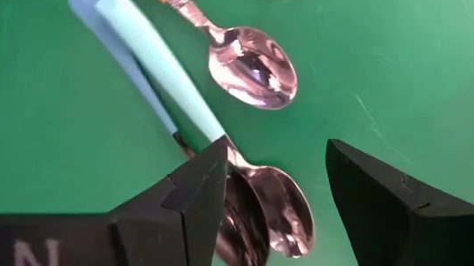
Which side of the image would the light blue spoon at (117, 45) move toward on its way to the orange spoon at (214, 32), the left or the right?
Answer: Right
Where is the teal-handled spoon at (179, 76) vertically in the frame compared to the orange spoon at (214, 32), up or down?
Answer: Down
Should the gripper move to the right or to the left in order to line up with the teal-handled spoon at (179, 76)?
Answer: Left
